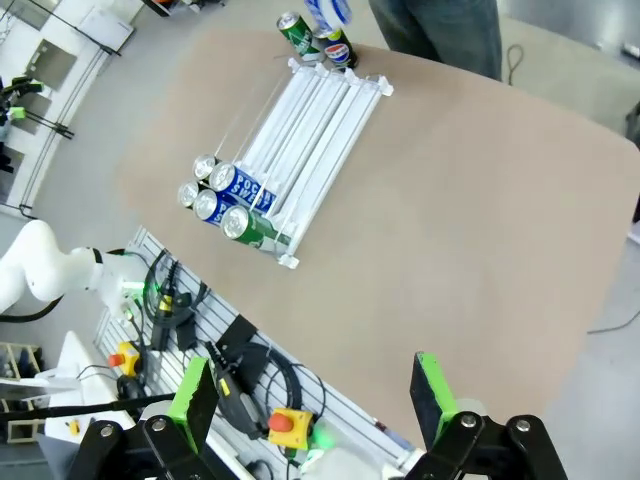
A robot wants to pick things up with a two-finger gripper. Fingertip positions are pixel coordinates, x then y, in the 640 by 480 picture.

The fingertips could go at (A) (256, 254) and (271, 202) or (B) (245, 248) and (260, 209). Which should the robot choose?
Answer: B

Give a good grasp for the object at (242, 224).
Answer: [[240, 252], [251, 201]]

